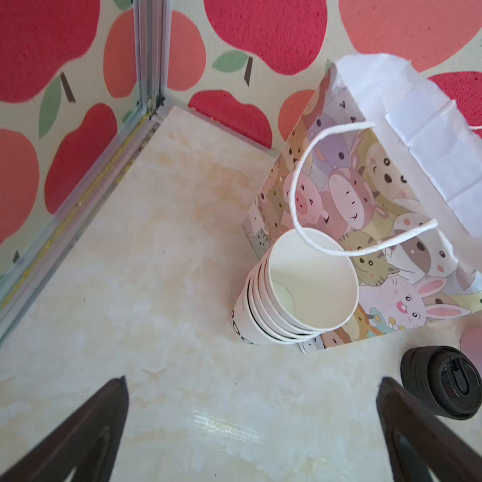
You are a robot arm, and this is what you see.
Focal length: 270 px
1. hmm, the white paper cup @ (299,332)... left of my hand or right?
Relative to the end effector, the white paper cup @ (299,332) falls on the right.
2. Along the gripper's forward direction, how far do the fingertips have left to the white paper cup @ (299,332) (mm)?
Projected onto the approach axis, the distance from the fingertips to the white paper cup @ (299,332) comes to 113 mm.
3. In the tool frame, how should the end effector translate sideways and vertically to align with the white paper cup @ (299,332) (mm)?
The in-plane displacement from the gripper axis to the white paper cup @ (299,332) amounts to 41 mm to the right and 89 mm down.
